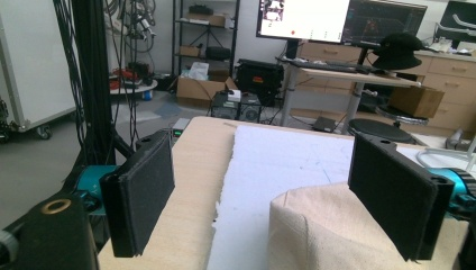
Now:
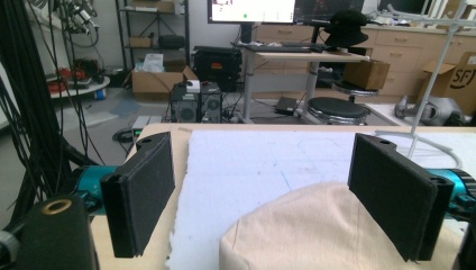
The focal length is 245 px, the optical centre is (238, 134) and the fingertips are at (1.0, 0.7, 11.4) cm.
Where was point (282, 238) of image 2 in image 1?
[328, 214]
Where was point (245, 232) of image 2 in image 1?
[293, 201]
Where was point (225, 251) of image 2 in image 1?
[276, 209]
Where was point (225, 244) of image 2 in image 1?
[276, 204]
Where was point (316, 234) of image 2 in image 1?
[361, 219]
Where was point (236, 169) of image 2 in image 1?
[279, 161]
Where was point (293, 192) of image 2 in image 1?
[337, 183]
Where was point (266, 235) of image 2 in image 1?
[313, 208]
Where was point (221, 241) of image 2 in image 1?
[272, 202]
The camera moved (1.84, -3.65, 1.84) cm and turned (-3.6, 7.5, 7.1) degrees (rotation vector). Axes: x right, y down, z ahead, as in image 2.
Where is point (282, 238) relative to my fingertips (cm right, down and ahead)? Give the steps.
Match in image 1: (328, 214)
Lens distortion: small
Without the rotation = (328, 214) rotated by (3.6, -7.5, -7.1) degrees = (300, 185)
Shift in y = 185 − 238 = -53 px
Pixels from centre = 185 − 134 = 51 px
Depth = (focal length × move down − pixels from centre × move ahead) / shift = (245 × (-3.65) − 51 × 1.84) / (-53) = (-894.25 − 93.84) / (-53) = -988.09 / (-53) = 18.6 cm
Right of the camera = (x − centre x) × depth / focal length = (282 − 238) × 18.6 / 245 = 3.3 cm
Down from the camera = (y − centre y) × depth / focal length = (238 − 134) × 18.6 / 245 = 7.9 cm
From the fingertips = (right, down, depth) − fingertips = (3.3, 7.9, 18.6) − (1.0, 0.7, 11.4) = (2.3, 7.2, 7.2) cm
Between the fingers? no
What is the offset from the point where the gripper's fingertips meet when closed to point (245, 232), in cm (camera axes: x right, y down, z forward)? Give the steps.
Match in image 1: (293, 201)
Lens distortion: small
Without the rotation = (293, 201) rotated by (3.6, -7.5, -7.1) degrees = (266, 178)
Shift in y = 178 − 232 = -54 px
Pixels from centre = 178 − 134 = 44 px
Depth = (focal length × move down − pixels from centre × move ahead) / shift = (245 × (-3.65) − 44 × 1.84) / (-54) = (-894.25 − 80.96) / (-54) = -975.21 / (-54) = 18.1 cm
Right of the camera = (x − centre x) × depth / focal length = (245 − 238) × 18.1 / 245 = 0.5 cm
Down from the camera = (y − centre y) × depth / focal length = (232 − 134) × 18.1 / 245 = 7.2 cm
From the fingertips = (right, down, depth) − fingertips = (0.5, 7.2, 18.1) − (1.0, 0.7, 11.4) = (-0.5, 6.5, 6.7) cm
Between the fingers? no
